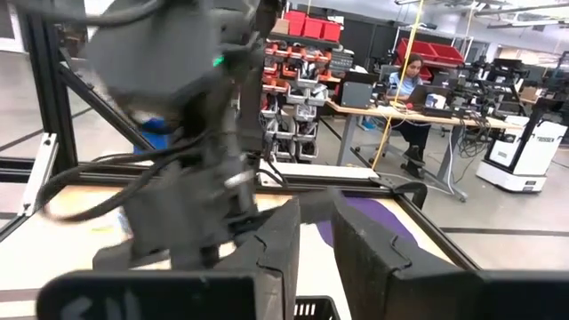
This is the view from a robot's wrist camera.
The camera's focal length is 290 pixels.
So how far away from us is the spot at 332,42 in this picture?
209 centimetres
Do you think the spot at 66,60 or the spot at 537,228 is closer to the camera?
The spot at 66,60
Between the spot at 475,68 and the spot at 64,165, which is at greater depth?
The spot at 475,68
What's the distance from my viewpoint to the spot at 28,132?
267 centimetres
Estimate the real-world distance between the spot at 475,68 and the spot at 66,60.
412 centimetres
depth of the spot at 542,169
305 centimetres
